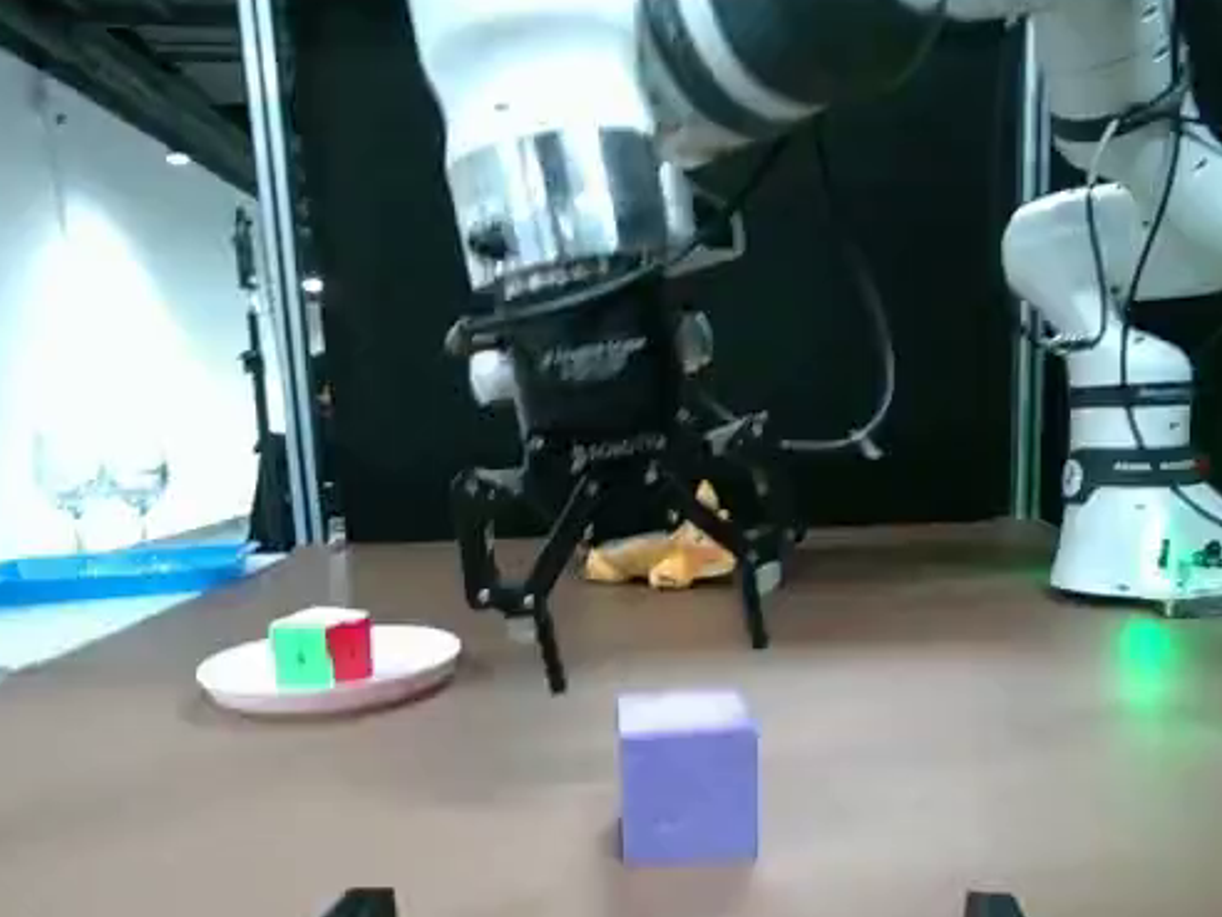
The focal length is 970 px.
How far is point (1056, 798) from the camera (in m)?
0.482
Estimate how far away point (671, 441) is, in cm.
50.4
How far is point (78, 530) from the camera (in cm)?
128.1
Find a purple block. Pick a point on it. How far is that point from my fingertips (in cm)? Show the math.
Where the fingertips would meet: at (686, 905), depth ≈ 15.6 cm
Purple block: at (686, 774), depth ≈ 41.5 cm
Ahead = object depth − fingertip depth = 41.5 − 15.6 = 25.9 cm
Right of the fingertips ≈ -1.3 cm
Down from the fingertips ≈ 2.7 cm
Straight-line distance = √(ahead² + right² + down²) = √(25.9² + (-1.3)² + 2.7²) = 26.1 cm
